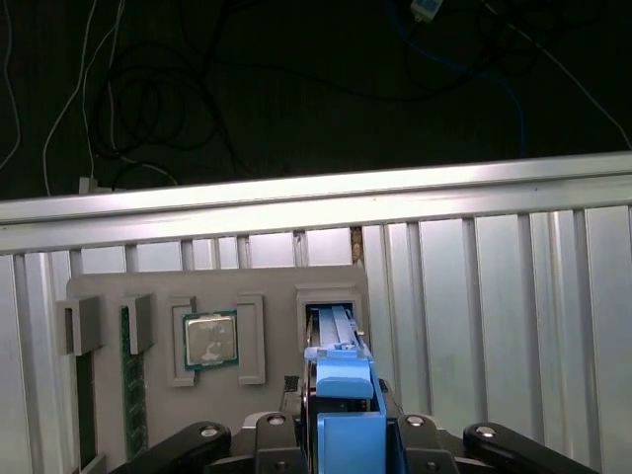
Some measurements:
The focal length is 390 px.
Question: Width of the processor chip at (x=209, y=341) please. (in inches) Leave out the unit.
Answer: 1.3

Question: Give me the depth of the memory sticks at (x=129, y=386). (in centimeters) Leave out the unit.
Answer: 24.9

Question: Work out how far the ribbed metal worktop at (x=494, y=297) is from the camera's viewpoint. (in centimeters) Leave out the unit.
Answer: 27.7

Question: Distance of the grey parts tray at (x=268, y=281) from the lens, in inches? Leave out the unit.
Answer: 10.5

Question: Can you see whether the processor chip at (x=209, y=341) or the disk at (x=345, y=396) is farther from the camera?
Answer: processor chip

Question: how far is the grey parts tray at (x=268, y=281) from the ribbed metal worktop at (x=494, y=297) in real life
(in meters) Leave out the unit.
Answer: 0.160

